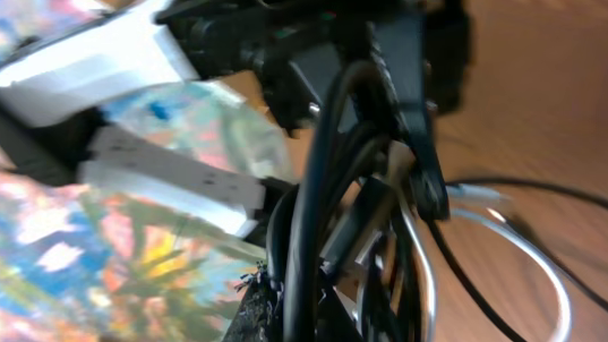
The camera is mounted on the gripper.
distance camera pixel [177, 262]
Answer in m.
1.187

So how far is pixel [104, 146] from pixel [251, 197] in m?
0.168

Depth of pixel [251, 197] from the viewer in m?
0.426

